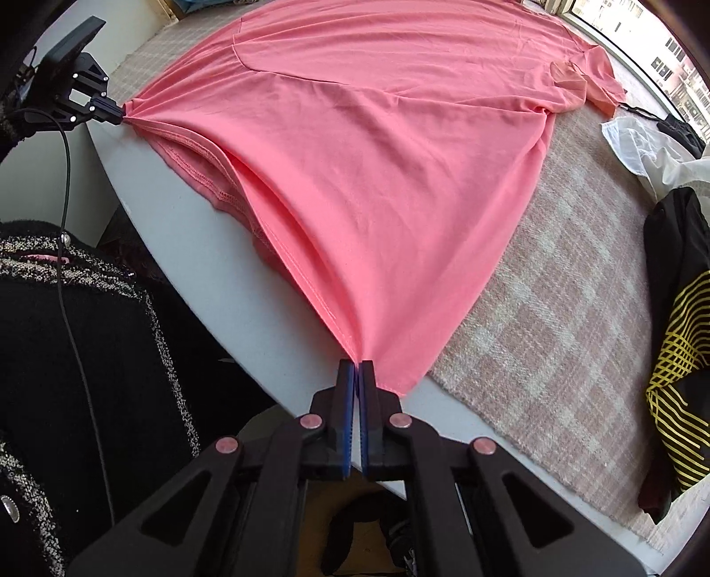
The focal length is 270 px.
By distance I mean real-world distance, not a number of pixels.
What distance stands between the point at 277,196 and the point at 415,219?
69mm

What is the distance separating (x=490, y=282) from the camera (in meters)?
0.119

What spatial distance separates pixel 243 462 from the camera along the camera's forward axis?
57mm

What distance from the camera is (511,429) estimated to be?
104 mm

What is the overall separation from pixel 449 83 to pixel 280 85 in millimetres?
120

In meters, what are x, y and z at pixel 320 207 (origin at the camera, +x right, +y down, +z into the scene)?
(-0.017, -0.043, 0.123)

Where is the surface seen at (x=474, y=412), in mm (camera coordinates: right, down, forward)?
(56, 54, 110)

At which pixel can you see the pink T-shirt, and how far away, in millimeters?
[400,147], 126 millimeters

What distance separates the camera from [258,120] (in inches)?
5.48

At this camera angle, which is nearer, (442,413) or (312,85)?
(442,413)

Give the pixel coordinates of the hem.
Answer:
[209,178]

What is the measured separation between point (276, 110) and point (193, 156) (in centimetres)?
6.4

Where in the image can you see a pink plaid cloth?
(555, 337)

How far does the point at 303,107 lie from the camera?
0.459ft

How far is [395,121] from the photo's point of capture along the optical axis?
0.433 feet

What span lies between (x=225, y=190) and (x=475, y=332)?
0.500 ft

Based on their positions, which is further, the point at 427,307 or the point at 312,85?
the point at 312,85

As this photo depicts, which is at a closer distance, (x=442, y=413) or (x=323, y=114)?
(x=442, y=413)

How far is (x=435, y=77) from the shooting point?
14.1cm

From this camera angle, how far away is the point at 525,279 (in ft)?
0.389
